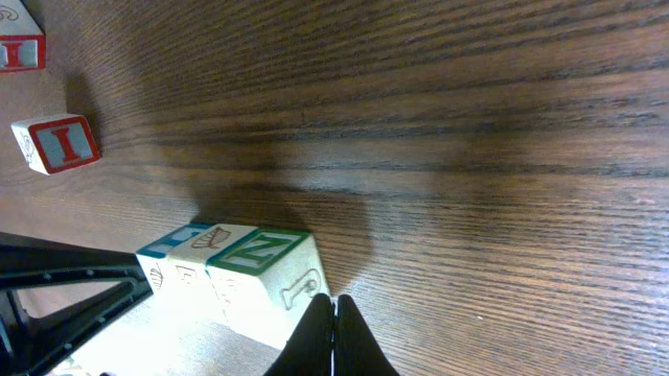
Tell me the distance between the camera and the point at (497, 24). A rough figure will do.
7 cm

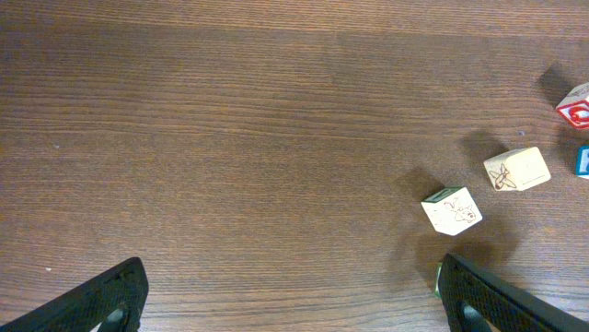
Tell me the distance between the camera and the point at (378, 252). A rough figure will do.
27 cm

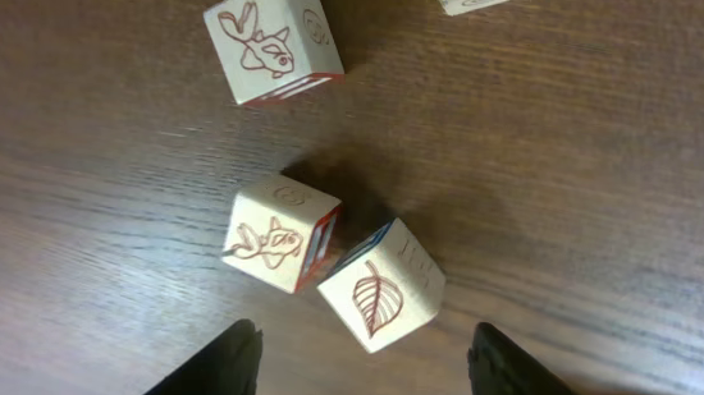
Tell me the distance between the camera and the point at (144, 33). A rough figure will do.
18 cm

